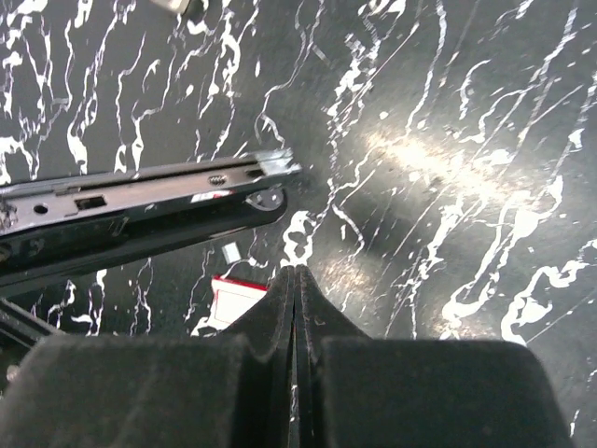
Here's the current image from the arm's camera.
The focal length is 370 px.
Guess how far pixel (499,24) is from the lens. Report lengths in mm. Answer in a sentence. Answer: The depth of pixel (499,24) is 238 millimeters.
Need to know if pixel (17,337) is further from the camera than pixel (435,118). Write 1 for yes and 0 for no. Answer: 1
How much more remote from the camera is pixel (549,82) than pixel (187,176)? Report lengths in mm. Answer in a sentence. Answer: Along the optical axis, pixel (549,82) lies beyond pixel (187,176) by 70 millimeters.
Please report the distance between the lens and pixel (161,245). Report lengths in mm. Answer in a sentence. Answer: Pixel (161,245) has a depth from the camera of 159 millimeters.
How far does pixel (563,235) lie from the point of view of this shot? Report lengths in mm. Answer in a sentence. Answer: The distance between the lens and pixel (563,235) is 242 millimeters.
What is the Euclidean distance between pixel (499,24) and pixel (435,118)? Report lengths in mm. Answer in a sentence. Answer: The distance separating pixel (499,24) and pixel (435,118) is roughly 70 millimeters.
